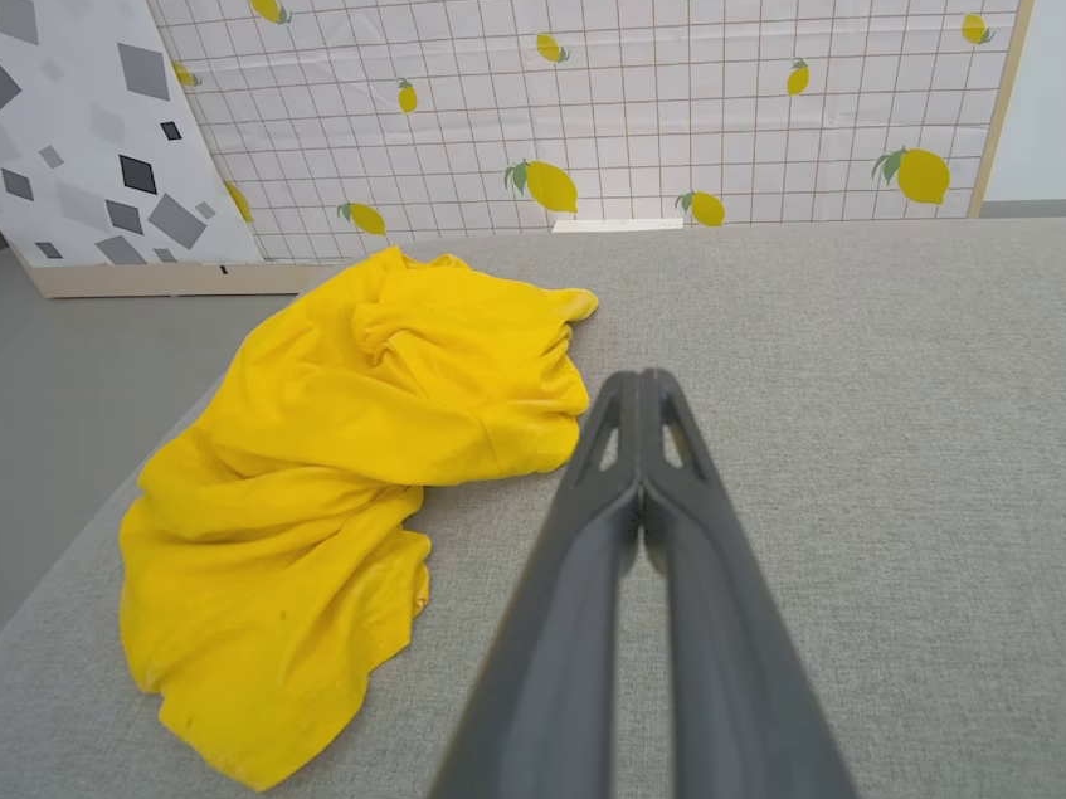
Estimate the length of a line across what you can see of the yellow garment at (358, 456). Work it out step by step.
Actual size ≈ 24.3 cm
Opposite edges: (162, 692), (506, 279)
Size in the image = √((506 - 162)² + (692 - 279)²) = 537 px
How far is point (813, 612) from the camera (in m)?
0.228
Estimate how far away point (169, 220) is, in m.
1.077
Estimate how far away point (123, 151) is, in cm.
99.9
